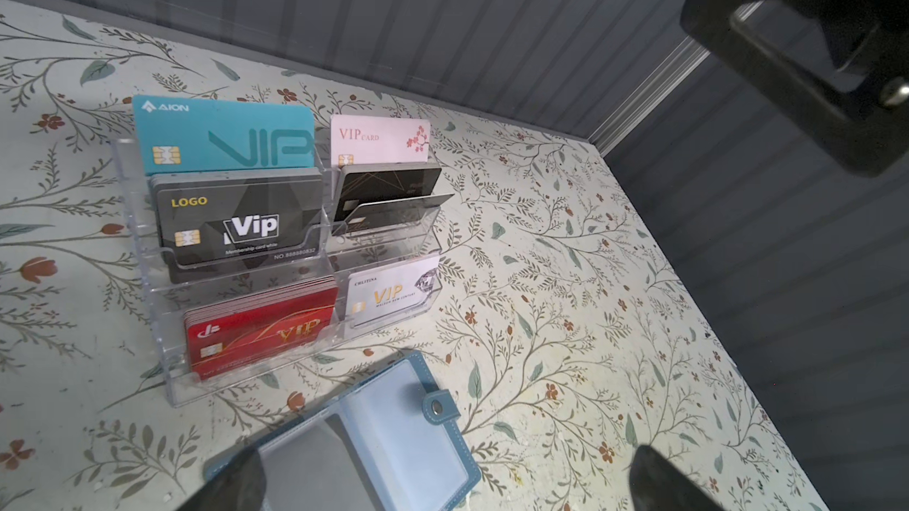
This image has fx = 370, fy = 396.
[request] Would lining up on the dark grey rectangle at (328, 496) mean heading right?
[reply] no
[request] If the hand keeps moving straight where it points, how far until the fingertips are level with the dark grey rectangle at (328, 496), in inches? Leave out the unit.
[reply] 3
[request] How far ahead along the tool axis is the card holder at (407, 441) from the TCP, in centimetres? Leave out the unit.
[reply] 12
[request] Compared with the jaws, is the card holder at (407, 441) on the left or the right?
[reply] left
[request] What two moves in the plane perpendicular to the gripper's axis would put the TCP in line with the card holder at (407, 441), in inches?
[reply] left 1; down 5
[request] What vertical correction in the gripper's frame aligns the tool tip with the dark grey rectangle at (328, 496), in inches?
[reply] down 5
